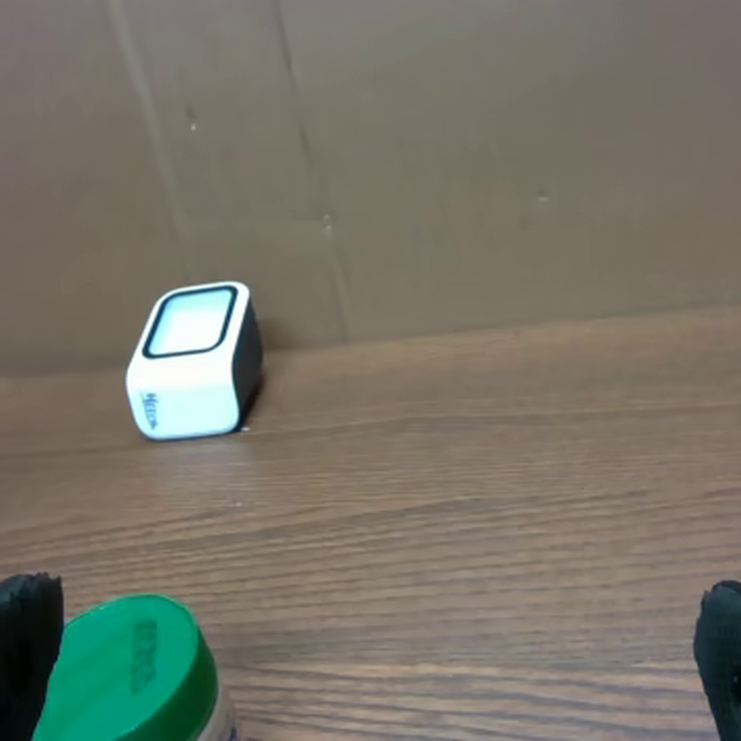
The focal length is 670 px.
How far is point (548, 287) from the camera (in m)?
0.59
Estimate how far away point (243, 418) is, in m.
0.55
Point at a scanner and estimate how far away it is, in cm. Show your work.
Location: (192, 361)
Endpoints: (130, 361), (262, 361)
Size in the image = 262 − 130 = 132 px
True size ≈ 10.8 cm
Distance from the camera = focal length × true size / size in the image = 670 × 10.8 / 132 = 54.8 cm
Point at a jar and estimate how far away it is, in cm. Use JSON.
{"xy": [130, 669], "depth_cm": 22.3}
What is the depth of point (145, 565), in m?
0.40
